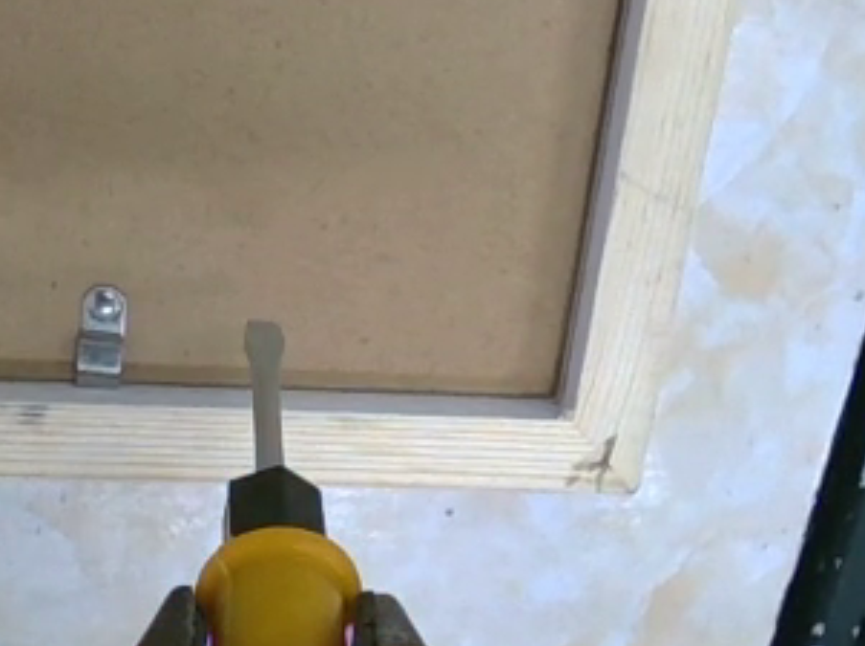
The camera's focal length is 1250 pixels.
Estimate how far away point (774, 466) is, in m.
0.256
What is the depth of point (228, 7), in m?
0.199
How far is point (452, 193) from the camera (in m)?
0.215
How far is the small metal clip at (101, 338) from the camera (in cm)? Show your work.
Physical span ≈ 1.9 cm
Edge pixels: (95, 387), (108, 284)
Span in pixels = √((108 - 95)² + (387 - 284)²) = 104 px
Distance from the camera = focal length × physical span / span in pixels = 1250 × 1.9 / 104 = 22.8 cm
